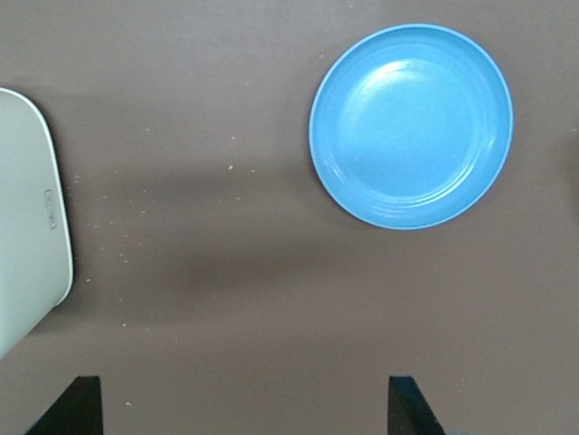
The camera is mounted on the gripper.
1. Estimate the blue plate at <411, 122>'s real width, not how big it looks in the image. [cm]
19.7 centimeters
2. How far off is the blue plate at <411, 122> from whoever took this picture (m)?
0.484 meters
